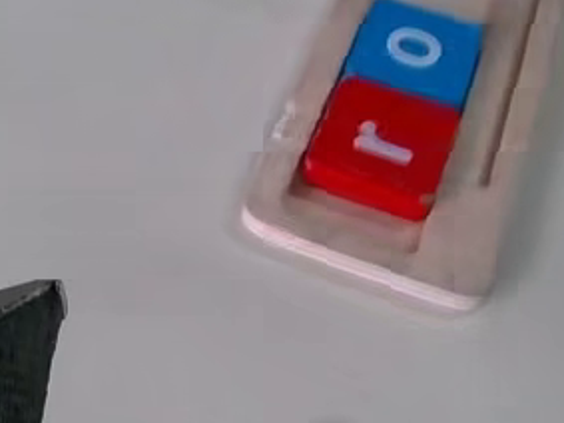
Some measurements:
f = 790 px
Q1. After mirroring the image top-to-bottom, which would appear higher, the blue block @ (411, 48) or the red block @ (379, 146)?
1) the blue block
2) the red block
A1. 2

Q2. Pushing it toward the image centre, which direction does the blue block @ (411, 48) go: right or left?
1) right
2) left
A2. 2

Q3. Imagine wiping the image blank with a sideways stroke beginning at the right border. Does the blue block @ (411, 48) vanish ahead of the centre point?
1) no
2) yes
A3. 2

